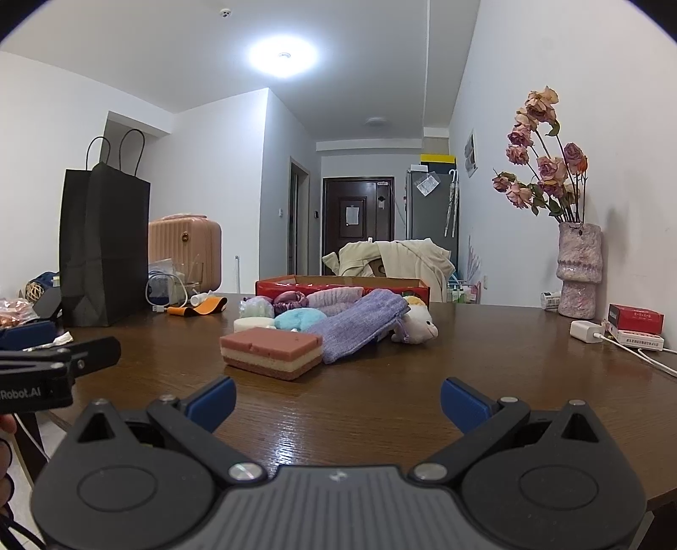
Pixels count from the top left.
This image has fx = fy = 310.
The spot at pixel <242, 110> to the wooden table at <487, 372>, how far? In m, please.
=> 3.583 meters
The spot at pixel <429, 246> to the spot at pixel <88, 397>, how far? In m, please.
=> 1.334 meters
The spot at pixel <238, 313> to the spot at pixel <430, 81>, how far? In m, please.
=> 2.955 meters
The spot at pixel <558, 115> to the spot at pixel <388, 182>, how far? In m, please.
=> 4.306 meters
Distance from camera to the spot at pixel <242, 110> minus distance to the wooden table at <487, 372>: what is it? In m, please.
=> 2.526 meters
